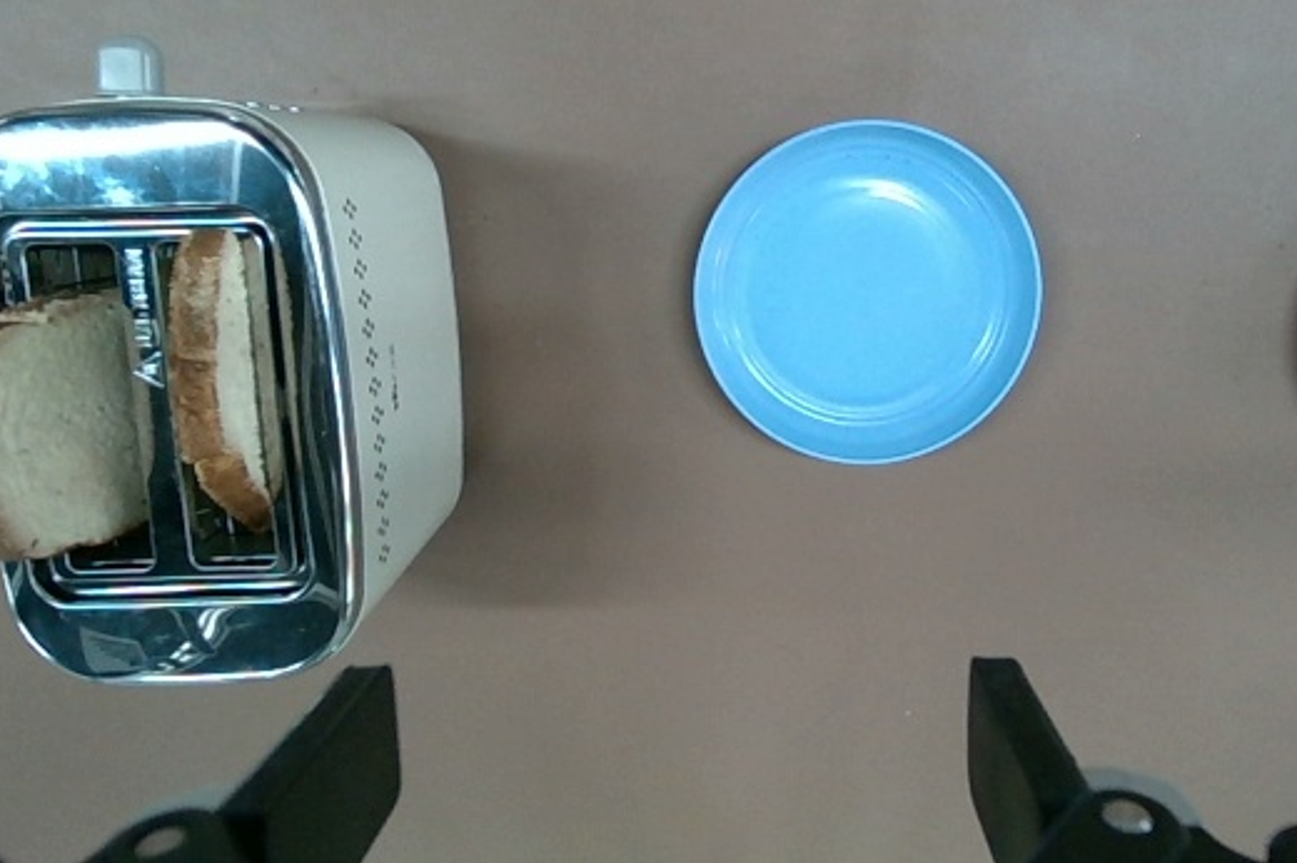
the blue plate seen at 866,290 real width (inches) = 7.8
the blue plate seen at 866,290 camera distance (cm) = 56.7
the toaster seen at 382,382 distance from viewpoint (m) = 0.438
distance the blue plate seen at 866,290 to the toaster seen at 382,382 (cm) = 27.2
